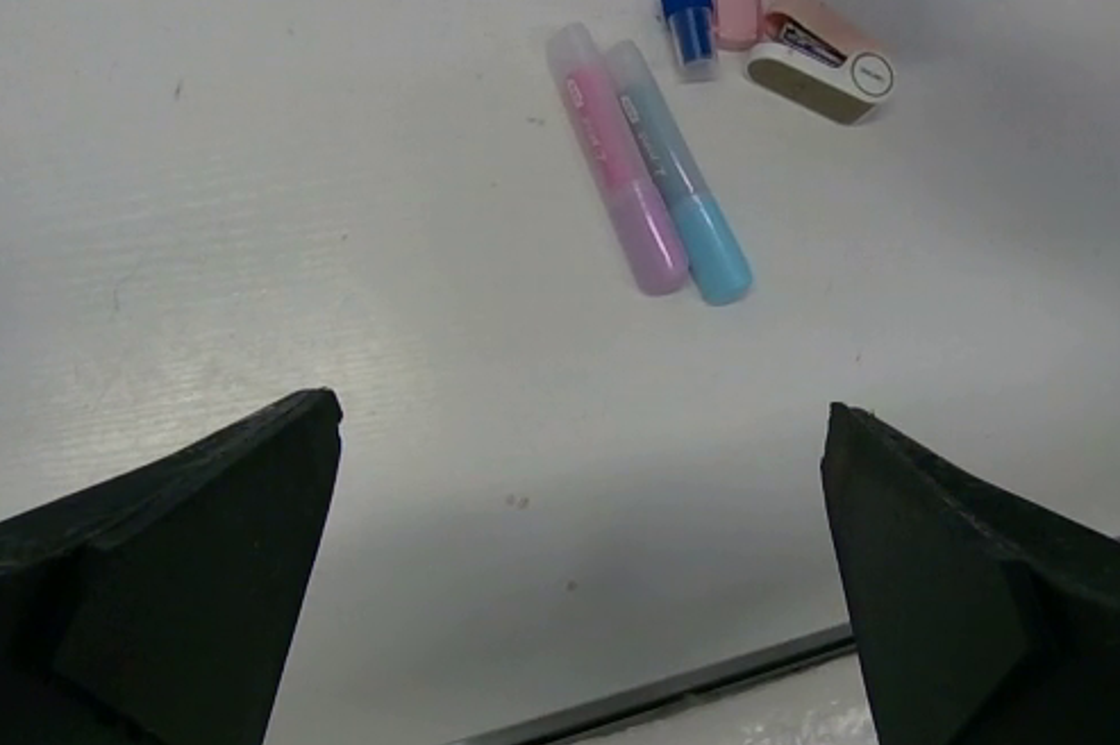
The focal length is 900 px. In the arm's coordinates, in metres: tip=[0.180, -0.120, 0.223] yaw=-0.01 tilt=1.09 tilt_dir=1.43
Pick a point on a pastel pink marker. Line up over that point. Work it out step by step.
Pastel pink marker: at (639, 214)
Going straight down, the gripper lands at: (463, 458)
Error right in the image ~ 0.066 m
Error up in the image ~ 0.100 m
Image right, in the arm's axes = (cos(yaw), sin(yaw)) = (cos(-0.01), sin(-0.01)) = (1.000, -0.010)
Image up, in the arm's axes = (-sin(yaw), cos(yaw)) = (0.010, 1.000)
Move = error right * image right + error up * image up = 0.066 * (1.000, -0.010) + 0.100 * (0.010, 1.000) = (0.067, 0.099) m
Target = tip + move = (0.180, -0.120) + (0.067, 0.099) = (0.247, -0.021) m
Length of the move = sqrt(0.067**2 + 0.099**2) = 0.120 m
Lined up before moving (within 0.02 m)? 0.120 >= 0.02, so no
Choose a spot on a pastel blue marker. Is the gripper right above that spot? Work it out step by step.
Pastel blue marker: at (719, 266)
Going straight down, the gripper lands at: (463, 458)
Error right in the image ~ 0.100 m
Error up in the image ~ 0.080 m
Image right, in the arm's axes = (cos(yaw), sin(yaw)) = (cos(-0.01), sin(-0.01)) = (1.000, -0.010)
Image up, in the arm's axes = (-sin(yaw), cos(yaw)) = (0.010, 1.000)
Move = error right * image right + error up * image up = 0.100 * (1.000, -0.010) + 0.080 * (0.010, 1.000) = (0.101, 0.079) m
Target = tip + move = (0.180, -0.120) + (0.101, 0.079) = (0.281, -0.041) m
Length of the move = sqrt(0.101**2 + 0.079**2) = 0.128 m
Lined up (within 0.02 m)? 0.128 >= 0.02, so no
